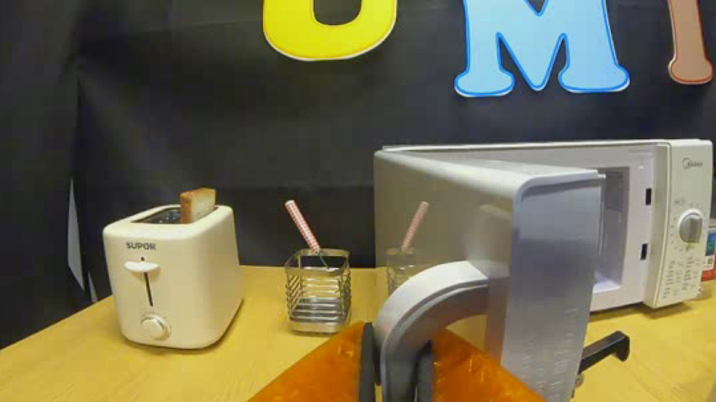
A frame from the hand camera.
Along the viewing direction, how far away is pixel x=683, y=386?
272 mm
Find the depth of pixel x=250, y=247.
851 mm
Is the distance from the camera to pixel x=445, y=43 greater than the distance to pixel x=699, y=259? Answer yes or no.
Yes
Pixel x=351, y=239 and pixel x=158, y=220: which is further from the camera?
Pixel x=351, y=239
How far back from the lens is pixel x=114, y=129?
847 mm
